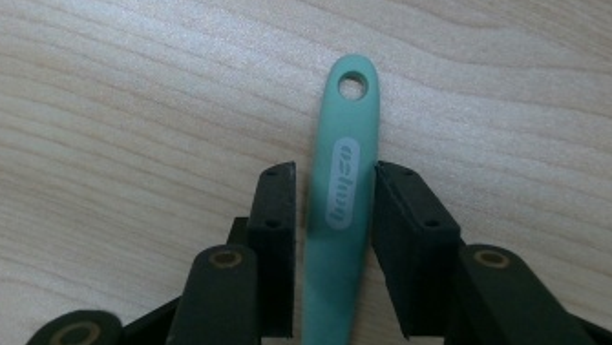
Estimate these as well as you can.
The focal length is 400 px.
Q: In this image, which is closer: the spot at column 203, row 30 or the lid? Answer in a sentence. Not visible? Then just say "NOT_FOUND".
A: NOT_FOUND
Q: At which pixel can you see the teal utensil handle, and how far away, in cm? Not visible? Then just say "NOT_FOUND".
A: column 342, row 225, 9.2 cm
